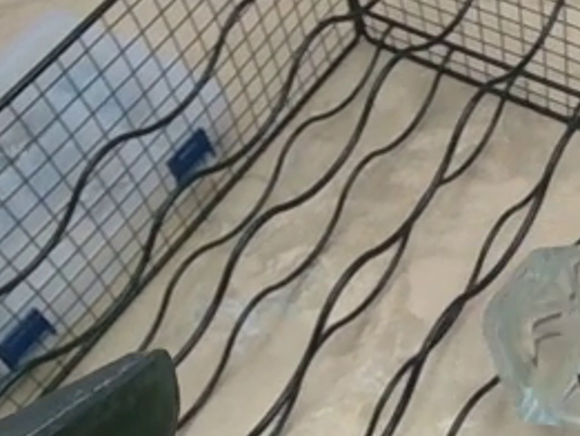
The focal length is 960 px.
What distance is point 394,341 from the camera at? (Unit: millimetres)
457 millimetres.
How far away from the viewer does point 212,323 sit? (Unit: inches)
19.1 inches.
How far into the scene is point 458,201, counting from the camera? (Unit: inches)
19.4 inches.
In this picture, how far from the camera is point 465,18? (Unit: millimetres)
567 millimetres.
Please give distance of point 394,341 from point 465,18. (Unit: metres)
0.216 metres.
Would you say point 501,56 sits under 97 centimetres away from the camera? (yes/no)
Yes.
